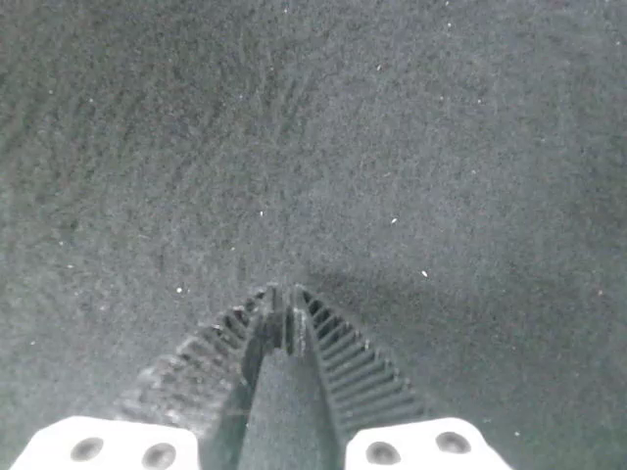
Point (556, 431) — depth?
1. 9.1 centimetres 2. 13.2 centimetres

2

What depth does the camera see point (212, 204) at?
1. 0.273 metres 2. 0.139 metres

2

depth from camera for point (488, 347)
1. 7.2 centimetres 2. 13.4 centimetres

2

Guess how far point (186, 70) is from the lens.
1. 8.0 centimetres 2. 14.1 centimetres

2

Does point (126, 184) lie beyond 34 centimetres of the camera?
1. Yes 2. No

2

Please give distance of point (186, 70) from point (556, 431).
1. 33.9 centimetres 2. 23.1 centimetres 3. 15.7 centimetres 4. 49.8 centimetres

3

